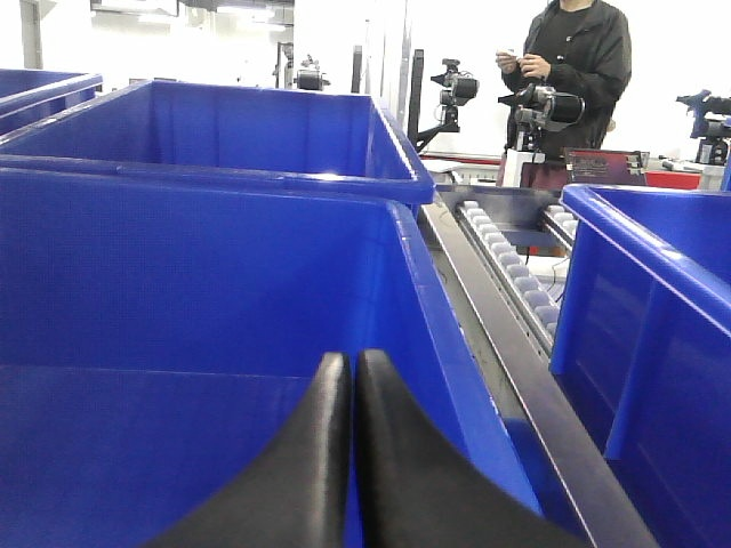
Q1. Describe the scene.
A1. Several empty-looking blue bins fill most of the view, with metal rails and a strip of rollers running between them. Behind them, a person in a dark jacket stands in a bright, white-walled room, near several pieces of black equipment on stands. The dark tips of a gripper show at the bottom.

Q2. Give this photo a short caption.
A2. Blue bins in a robotics workspace

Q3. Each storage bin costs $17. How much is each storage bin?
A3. Each storage bin costs $17.

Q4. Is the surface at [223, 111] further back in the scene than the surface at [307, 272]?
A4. yep

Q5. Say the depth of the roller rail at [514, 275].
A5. Roughly 73.7 cm from the viewpoint.

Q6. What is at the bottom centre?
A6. Dark gripper fingertips

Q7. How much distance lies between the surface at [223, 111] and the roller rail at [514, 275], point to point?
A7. I get 48.7 cm.

